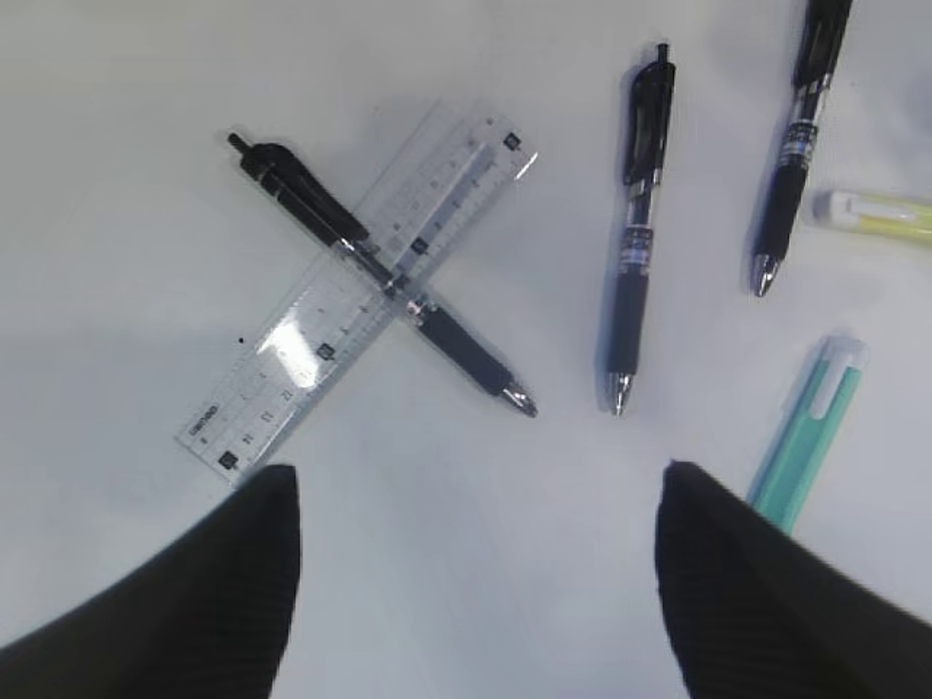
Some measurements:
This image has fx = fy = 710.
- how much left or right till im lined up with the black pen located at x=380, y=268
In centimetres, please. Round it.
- Close to 3 centimetres left.
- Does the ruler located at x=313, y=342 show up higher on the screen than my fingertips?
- Yes.
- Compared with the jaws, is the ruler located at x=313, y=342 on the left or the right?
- That's left.
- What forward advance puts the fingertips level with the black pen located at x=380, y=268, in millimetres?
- Approx. 146 millimetres.
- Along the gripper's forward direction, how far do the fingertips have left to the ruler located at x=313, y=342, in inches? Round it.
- Roughly 5 inches ahead of the tips.
